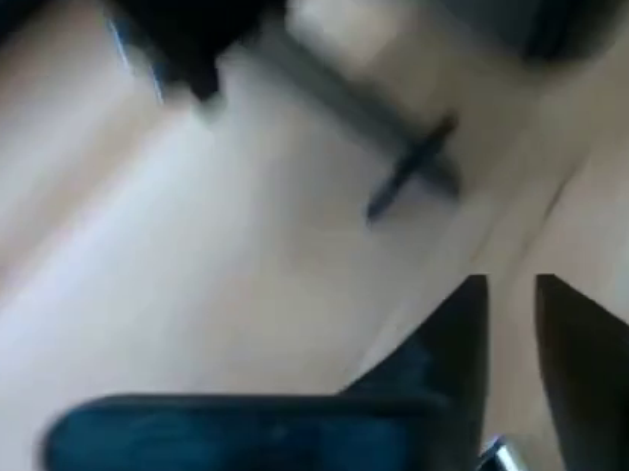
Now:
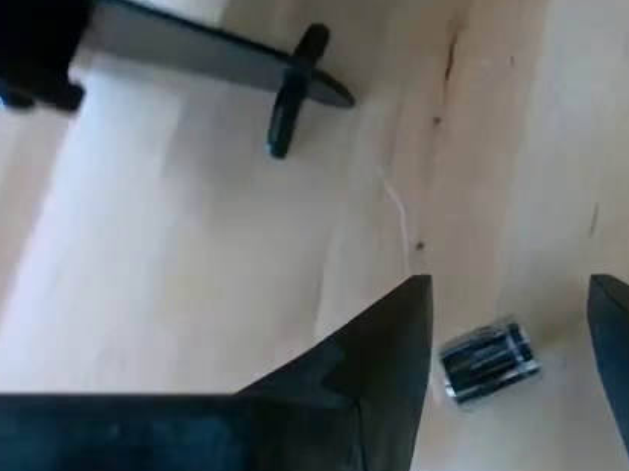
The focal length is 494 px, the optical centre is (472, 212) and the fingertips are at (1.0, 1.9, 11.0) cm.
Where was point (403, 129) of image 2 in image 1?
[493, 241]
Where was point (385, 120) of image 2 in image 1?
[480, 224]
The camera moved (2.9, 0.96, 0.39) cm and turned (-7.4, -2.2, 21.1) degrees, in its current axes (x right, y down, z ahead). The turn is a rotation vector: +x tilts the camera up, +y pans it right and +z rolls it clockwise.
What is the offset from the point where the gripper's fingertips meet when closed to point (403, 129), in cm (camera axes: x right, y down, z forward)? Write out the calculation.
In image 1: (493, 241)
Lens distortion: small
With the camera's turn undone = (493, 241) rotated by (7.4, 2.2, -21.1) degrees = (509, 165)
Shift in x = 509 − 403 = 106 px
Pixels from centre = 509 − 472 = 37 px
Depth = (focal length × move right − pixels from centre × move ahead) ÷ shift = (494 × 2.9 − 37 × 0.39) ÷ 106 = (1432.6 − 14.43) ÷ 106 = 1418.17 ÷ 106 = 13.4 cm
Right of the camera = (x − centre x) × depth ÷ focal length = (403 − 472) × 13.4 ÷ 494 = -1.9 cm
Down from the camera = (y − centre y) × depth ÷ focal length = (129 − 212) × 13.4 ÷ 494 = -2.3 cm
Offset = (right, down, depth) − fingertips = (-1.9, -2.3, 13.4) − (1.0, 1.9, 11.0) = (-2.9, -4.2, 2.4) cm
Between the fingers? no
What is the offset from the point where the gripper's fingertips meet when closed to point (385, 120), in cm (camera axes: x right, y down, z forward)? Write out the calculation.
In image 1: (480, 224)
Lens distortion: small
With the camera's turn undone = (480, 224) rotated by (7.4, 2.2, -21.1) degrees = (491, 154)
Shift in x = 491 − 385 = 106 px
Pixels from centre = 491 − 472 = 19 px
Depth = (focal length × move right − pixels from centre × move ahead) ÷ shift = (494 × 2.9 − 19 × 0.39) ÷ 106 = (1432.6 − 7.41) ÷ 106 = 1425.19 ÷ 106 = 13.4 cm
Right of the camera = (x − centre x) × depth ÷ focal length = (385 − 472) × 13.4 ÷ 494 = -2.4 cm
Down from the camera = (y − centre y) × depth ÷ focal length = (120 − 212) × 13.4 ÷ 494 = -2.5 cm
Offset = (right, down, depth) − fingertips = (-2.4, -2.5, 13.4) − (1.0, 1.9, 11.0) = (-3.4, -4.4, 2.4) cm
Between the fingers? no
